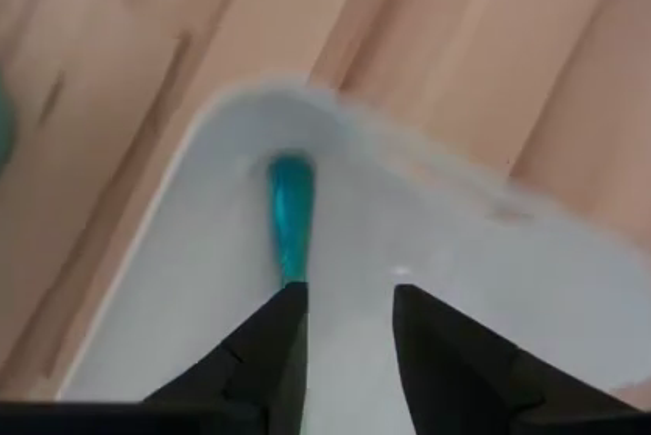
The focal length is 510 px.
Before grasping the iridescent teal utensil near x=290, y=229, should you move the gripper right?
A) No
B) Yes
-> A
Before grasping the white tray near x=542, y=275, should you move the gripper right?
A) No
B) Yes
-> B
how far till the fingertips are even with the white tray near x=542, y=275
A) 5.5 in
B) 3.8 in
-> B
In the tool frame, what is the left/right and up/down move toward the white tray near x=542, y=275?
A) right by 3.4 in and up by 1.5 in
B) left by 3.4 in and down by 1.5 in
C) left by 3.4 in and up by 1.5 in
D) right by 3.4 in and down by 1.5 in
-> D
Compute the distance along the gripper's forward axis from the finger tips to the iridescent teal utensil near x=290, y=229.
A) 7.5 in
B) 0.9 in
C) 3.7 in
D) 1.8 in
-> C
